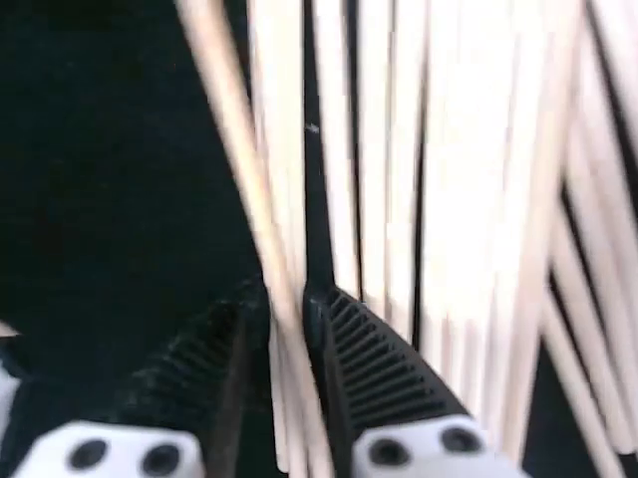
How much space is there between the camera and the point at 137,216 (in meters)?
0.118

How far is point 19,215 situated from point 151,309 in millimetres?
42

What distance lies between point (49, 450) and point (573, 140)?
12.5cm

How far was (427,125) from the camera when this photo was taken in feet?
0.352

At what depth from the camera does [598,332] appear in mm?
124

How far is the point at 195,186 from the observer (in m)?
0.114

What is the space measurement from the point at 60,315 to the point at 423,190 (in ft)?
0.348

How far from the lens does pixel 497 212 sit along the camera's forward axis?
0.117 meters

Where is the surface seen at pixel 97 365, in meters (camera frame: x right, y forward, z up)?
(-0.063, 0.133, -0.039)

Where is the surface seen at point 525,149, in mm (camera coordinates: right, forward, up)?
(52, 111, 20)

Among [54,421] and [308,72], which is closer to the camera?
[308,72]

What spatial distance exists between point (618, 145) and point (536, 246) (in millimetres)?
30

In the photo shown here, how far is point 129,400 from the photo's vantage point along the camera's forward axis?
0.087 meters

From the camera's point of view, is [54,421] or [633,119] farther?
[54,421]

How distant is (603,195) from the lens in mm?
112

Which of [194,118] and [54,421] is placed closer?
[194,118]

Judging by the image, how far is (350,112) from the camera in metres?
0.106

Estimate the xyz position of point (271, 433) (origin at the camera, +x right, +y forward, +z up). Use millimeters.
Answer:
(-13, 138, -61)

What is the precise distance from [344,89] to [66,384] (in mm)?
117

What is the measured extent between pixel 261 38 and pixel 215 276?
6.1 centimetres

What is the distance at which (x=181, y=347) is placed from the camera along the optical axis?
100mm
